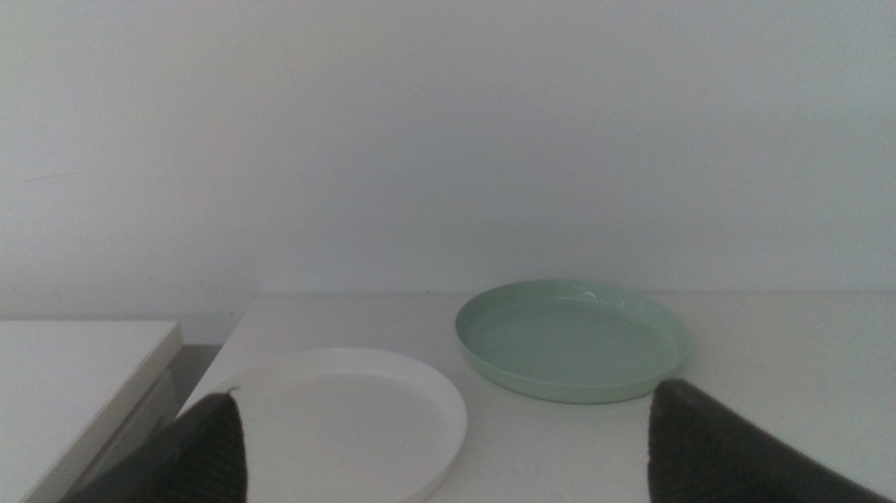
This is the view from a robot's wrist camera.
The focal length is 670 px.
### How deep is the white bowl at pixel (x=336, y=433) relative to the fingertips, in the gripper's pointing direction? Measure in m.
0.296 m

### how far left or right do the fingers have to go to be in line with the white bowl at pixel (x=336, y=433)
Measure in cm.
6.6 cm left

